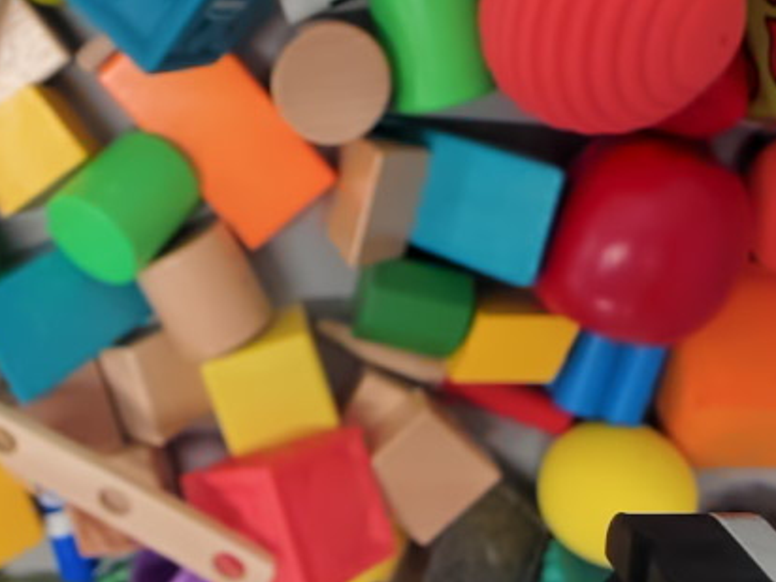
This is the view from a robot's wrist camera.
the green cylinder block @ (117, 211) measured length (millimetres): 59
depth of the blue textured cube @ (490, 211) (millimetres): 353
